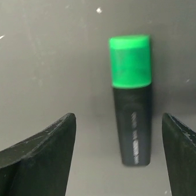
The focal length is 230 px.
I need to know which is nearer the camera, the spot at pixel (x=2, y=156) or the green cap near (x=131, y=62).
The spot at pixel (x=2, y=156)
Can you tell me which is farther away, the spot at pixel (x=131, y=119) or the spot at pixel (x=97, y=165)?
The spot at pixel (x=97, y=165)
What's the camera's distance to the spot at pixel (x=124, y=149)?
0.179 meters
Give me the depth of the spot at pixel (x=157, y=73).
0.162 meters
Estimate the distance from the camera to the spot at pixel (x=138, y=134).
0.170 meters
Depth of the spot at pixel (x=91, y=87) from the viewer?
0.173 meters
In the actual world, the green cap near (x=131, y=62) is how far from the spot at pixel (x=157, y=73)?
0.028 meters
